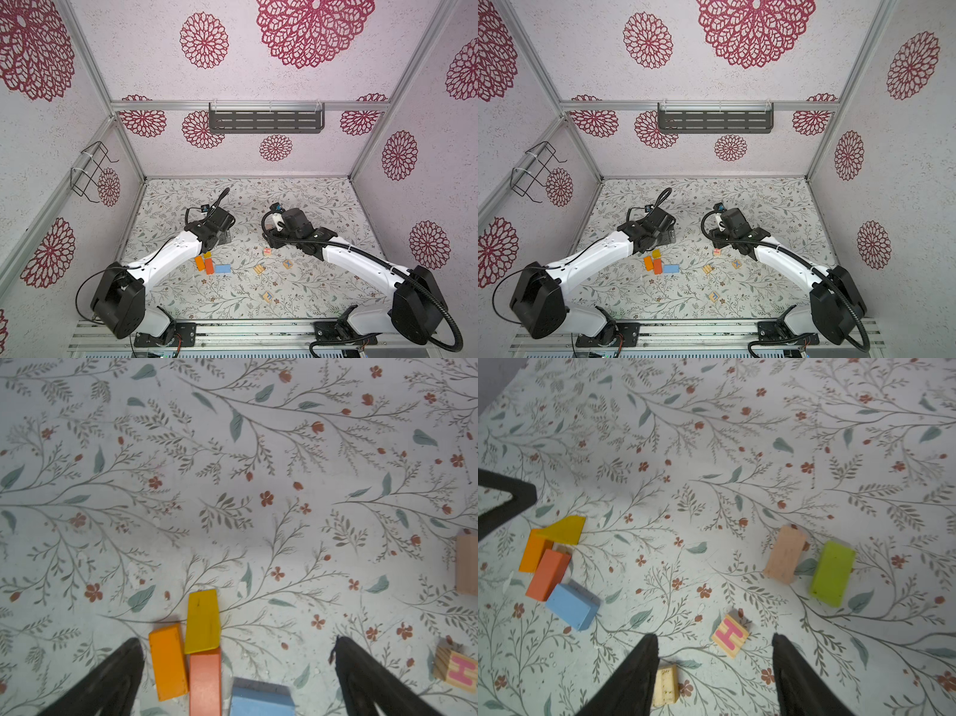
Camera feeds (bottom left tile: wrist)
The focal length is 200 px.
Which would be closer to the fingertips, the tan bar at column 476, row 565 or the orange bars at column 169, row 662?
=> The orange bars.
